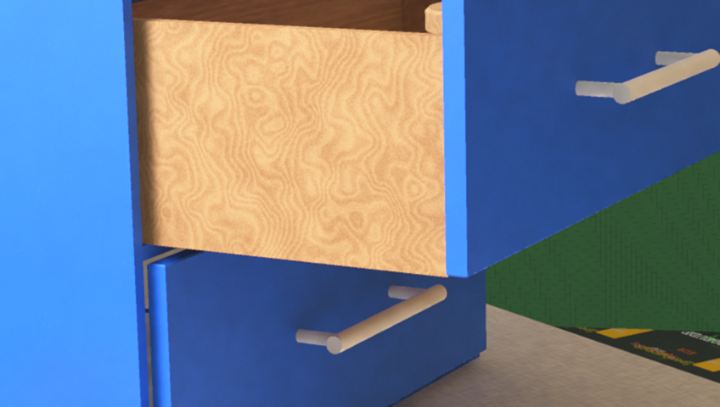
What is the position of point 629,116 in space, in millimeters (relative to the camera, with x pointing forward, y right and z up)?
(1314, 157, 51)

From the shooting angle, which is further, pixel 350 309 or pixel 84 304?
pixel 350 309

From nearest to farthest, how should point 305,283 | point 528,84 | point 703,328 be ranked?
point 528,84
point 305,283
point 703,328

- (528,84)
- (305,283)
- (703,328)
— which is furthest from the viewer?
(703,328)

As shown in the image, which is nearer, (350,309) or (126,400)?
(126,400)

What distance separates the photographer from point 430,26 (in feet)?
4.340

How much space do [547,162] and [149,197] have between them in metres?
0.217

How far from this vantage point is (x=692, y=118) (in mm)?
1404

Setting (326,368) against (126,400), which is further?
(326,368)

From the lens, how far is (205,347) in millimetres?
1276

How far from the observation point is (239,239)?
47.53 inches

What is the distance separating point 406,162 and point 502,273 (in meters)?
3.466

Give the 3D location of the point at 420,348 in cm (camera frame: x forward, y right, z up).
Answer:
(151.1, 4.1, -9.7)

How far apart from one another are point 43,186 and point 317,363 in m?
0.232

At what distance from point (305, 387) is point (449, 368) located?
0.649ft

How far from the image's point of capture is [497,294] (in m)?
4.612

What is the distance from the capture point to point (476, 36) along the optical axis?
3.702 feet

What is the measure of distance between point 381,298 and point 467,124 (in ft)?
1.136

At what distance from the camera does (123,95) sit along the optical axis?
120.8 centimetres

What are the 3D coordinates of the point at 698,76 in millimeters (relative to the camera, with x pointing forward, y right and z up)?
(1407, 211, 79)

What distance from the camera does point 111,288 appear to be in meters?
1.237

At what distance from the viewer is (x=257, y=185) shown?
119.5 centimetres

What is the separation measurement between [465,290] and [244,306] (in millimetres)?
292
